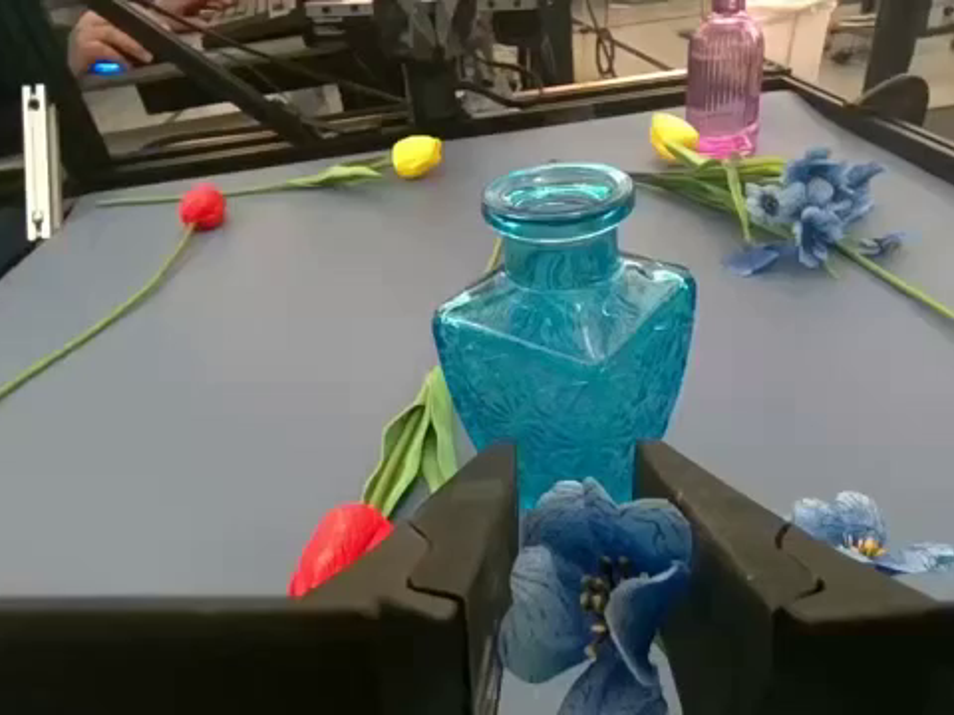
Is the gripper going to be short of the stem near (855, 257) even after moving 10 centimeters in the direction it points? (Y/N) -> Y
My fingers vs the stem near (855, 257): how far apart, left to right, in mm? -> 195 millimeters right
